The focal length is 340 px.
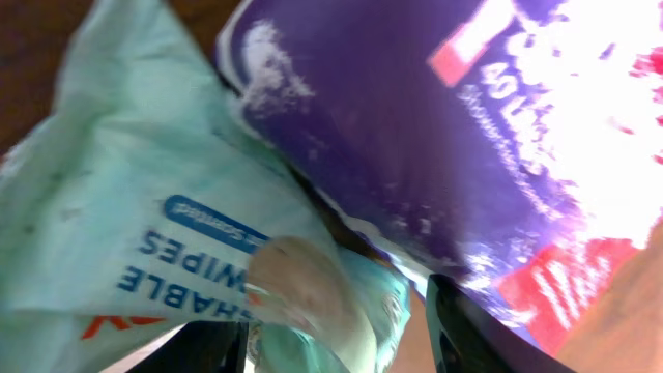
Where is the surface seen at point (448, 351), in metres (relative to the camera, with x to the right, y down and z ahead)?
(0.029, 0.041, 0.082)

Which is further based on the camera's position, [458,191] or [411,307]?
[411,307]

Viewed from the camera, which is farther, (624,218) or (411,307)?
(411,307)

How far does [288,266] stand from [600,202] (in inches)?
3.07

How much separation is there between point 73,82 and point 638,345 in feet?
1.505

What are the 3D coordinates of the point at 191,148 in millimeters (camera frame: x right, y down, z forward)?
(-26, -7, 65)

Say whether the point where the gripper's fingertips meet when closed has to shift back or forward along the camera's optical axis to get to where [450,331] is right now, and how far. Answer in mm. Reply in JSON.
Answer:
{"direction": "back", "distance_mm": 17}

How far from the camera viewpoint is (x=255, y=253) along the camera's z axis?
71mm

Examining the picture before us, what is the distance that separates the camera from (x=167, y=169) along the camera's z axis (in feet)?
0.205

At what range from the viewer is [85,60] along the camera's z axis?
0.061 m

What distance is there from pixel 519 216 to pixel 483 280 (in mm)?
17

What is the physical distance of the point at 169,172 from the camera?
6.3 centimetres

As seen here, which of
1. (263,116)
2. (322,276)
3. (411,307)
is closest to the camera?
(263,116)

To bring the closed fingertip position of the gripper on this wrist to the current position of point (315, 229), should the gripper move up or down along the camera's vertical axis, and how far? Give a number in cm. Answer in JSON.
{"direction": "up", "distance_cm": 2.4}

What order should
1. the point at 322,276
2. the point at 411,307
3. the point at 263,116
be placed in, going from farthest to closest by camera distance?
the point at 411,307 > the point at 322,276 > the point at 263,116

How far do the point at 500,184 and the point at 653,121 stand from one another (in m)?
0.062

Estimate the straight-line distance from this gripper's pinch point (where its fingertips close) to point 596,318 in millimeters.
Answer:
272

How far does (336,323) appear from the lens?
85 millimetres

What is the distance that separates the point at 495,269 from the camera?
0.077m

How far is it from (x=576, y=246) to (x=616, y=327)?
0.946 ft

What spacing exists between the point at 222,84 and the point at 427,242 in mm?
54

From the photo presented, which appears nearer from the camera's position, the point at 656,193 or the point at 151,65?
the point at 151,65

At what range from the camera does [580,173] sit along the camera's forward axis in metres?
0.079

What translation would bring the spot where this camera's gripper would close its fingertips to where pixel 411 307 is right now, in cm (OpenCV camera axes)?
(3.7, 2.0, 5.4)

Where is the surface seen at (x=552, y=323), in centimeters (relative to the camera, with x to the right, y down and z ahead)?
(6.3, 3.9, 9.3)

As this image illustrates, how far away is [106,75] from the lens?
0.062m

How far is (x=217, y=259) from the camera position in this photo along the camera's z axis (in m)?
0.067
